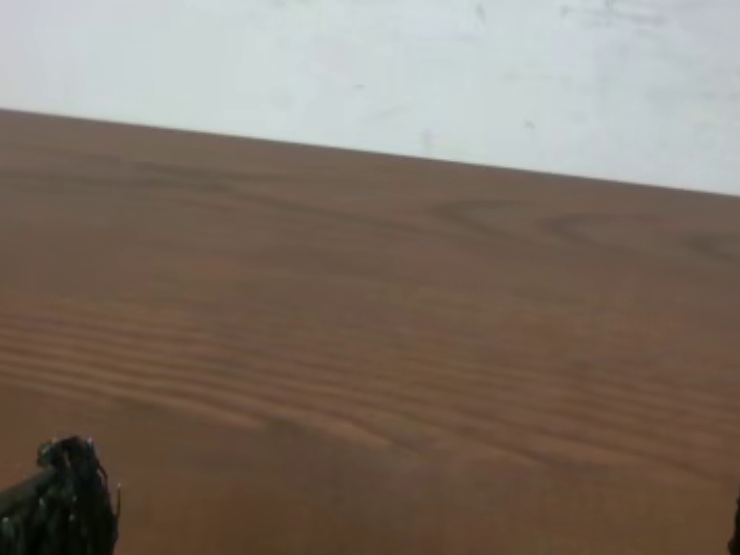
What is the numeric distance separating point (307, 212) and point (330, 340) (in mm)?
153

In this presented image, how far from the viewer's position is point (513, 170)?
0.594 meters

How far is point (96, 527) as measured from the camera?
0.102 meters

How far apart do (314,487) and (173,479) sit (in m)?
0.061

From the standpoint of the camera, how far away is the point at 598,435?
0.329 m

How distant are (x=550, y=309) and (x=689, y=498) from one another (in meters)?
0.149

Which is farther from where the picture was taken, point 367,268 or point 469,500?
point 367,268

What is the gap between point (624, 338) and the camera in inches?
15.61

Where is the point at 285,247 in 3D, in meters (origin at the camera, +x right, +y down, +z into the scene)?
(-0.057, -0.021, 0.467)

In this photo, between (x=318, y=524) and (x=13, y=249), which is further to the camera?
(x=13, y=249)

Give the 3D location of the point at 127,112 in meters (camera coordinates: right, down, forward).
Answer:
(-0.222, -0.152, 0.635)

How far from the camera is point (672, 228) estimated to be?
0.519 meters

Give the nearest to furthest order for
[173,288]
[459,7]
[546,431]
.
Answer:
[546,431] → [173,288] → [459,7]

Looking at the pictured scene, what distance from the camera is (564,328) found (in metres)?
0.402

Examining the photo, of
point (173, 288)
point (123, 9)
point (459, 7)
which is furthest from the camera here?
point (123, 9)

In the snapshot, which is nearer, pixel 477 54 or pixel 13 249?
pixel 13 249

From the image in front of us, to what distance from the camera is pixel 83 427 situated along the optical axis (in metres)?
0.323

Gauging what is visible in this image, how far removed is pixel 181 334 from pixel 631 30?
1.341ft

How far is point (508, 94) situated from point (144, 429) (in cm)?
39.6

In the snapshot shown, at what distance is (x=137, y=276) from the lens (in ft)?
1.412

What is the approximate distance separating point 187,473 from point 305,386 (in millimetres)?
75

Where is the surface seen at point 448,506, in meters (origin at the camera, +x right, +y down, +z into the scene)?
(0.034, 0.099, 0.292)

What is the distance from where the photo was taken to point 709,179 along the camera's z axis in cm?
56.5
